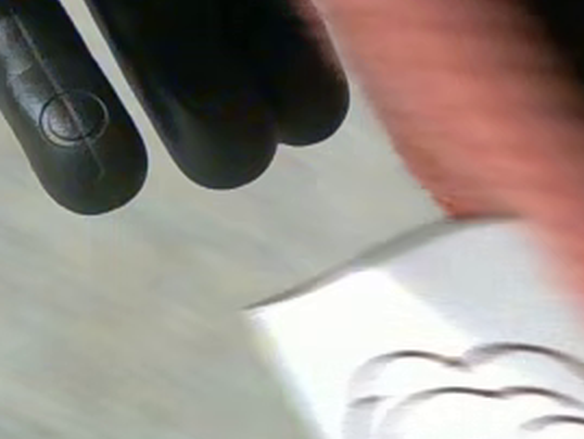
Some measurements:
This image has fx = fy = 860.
The distance from the camera to the spot at pixel column 391, row 220 is 71.9 cm.
From where the picture was taken, the spot at pixel column 155, row 246 is about 68.9 cm away.
From where the picture was taken, the spot at pixel column 387, row 224 is about 71.9 cm away.
The spot at pixel column 205, row 437 appears at a camera distance of 70.6 cm.
The actual distance between the spot at pixel column 218, row 370 and the spot at pixel column 205, row 437 is close to 5.7 cm.
As the crow flies, the spot at pixel column 155, row 246 to the spot at pixel column 222, row 287 is 6.4 cm.
The photo places the spot at pixel column 113, row 272 at a depth of 68.5 cm.
